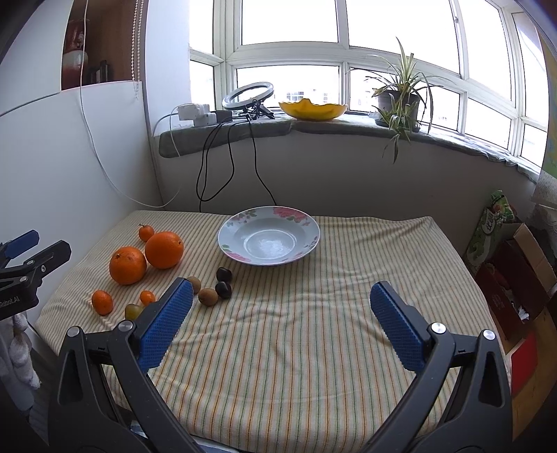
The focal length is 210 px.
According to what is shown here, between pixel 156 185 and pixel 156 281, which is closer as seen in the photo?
pixel 156 281

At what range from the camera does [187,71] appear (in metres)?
0.686

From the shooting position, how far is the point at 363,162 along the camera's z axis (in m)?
0.536

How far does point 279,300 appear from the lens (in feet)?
0.940

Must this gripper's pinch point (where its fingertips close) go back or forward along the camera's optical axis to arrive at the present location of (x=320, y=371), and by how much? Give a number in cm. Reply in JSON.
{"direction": "forward", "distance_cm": 6.0}

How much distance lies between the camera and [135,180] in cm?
54.8

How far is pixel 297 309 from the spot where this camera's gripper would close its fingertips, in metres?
0.163

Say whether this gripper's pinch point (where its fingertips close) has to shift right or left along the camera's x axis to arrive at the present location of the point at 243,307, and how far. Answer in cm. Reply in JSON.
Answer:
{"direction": "left", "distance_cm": 5.0}

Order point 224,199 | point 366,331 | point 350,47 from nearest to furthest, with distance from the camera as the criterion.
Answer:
point 366,331 < point 224,199 < point 350,47

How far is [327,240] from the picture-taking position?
0.402 m

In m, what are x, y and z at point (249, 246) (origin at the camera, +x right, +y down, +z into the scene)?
(-0.055, 0.047, 0.385)

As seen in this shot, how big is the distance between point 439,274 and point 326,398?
27.7 cm

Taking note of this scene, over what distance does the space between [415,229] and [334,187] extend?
25.8 centimetres

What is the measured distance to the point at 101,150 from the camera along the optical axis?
15.47 inches

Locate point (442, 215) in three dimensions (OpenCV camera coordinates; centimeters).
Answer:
(55.2, -1.8, 57.2)

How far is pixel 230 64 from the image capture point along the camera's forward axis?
104.1 cm

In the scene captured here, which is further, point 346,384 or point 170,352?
point 170,352

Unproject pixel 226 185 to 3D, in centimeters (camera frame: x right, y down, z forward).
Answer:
(-16.0, -10.5, 62.0)

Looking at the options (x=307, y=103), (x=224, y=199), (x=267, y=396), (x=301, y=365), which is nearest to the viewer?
(x=267, y=396)

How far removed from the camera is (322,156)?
1.788 feet

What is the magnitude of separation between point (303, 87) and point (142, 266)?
50.06 inches

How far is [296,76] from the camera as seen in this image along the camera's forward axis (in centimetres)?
109.0

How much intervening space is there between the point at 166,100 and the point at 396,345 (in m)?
0.861

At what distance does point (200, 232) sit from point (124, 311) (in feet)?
0.762

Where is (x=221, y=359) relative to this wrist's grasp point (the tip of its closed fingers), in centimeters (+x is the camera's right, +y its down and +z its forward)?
(-6.8, 12.3, 7.3)

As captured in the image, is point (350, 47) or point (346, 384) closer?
point (346, 384)

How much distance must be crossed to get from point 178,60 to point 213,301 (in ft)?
2.879
